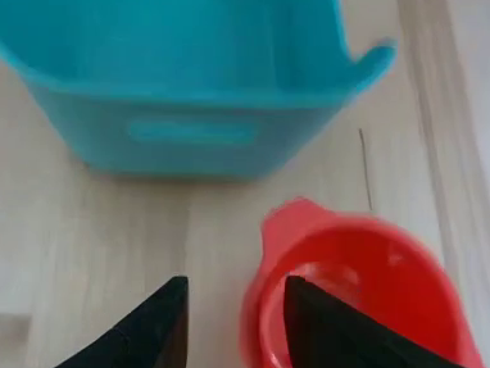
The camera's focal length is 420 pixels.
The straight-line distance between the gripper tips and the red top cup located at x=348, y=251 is 5cm.
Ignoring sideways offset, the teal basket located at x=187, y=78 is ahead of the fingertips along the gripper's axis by 8cm.
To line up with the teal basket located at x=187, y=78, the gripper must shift left.
